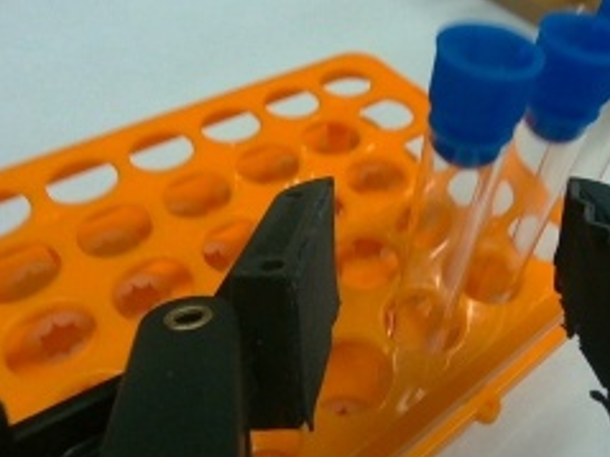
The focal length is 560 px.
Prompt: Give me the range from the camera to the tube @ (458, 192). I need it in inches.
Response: 3.7in

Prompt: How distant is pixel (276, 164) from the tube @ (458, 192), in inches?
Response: 3.3in

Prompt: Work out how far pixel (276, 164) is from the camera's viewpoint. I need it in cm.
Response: 17.0cm

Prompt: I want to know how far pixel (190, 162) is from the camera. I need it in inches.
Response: 6.6in

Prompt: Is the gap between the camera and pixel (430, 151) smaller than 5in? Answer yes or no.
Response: yes

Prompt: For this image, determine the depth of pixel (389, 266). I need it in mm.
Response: 141mm

